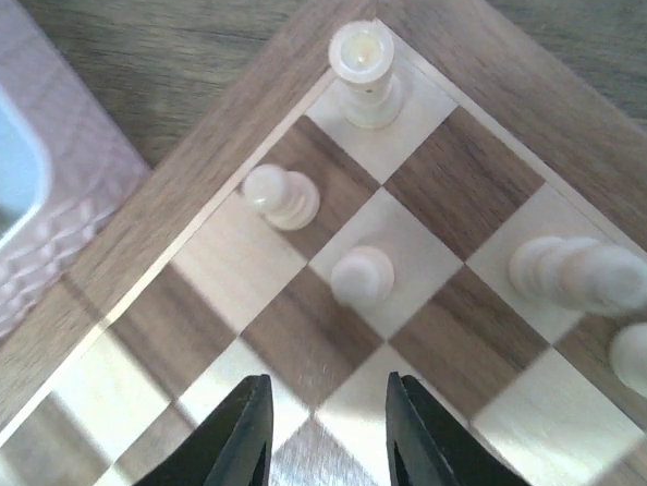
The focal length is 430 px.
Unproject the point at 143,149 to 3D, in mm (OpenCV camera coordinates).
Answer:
(-67, -35, 158)

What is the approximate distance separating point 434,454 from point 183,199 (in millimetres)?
98

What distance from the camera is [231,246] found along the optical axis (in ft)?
0.41

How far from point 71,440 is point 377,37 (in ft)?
0.48

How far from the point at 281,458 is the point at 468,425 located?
53 mm

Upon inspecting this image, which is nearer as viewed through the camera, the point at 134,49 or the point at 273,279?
the point at 273,279

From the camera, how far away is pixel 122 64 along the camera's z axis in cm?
16.0

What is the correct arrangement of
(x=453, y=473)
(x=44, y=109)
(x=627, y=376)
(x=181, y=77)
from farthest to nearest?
(x=181, y=77)
(x=44, y=109)
(x=627, y=376)
(x=453, y=473)

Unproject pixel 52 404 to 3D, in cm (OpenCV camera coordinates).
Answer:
(-8.6, 5.2, 13.3)

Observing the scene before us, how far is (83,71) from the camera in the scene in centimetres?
16.3

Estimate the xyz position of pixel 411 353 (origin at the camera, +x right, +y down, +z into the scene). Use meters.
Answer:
(0.024, 0.030, 0.115)

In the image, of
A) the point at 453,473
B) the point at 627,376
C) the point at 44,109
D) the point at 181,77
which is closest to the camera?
the point at 453,473

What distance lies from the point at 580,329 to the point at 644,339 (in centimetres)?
1.3

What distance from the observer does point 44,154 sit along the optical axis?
0.351ft

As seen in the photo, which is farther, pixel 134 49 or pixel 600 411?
pixel 134 49

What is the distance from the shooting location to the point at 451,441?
62 millimetres

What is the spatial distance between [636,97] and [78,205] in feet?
0.56

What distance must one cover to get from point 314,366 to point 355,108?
7.1 cm

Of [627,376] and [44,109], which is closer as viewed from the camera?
[627,376]

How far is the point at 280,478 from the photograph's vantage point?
4.74 inches

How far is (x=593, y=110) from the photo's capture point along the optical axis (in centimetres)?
10.9

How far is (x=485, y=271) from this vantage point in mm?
113

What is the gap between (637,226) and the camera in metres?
0.11
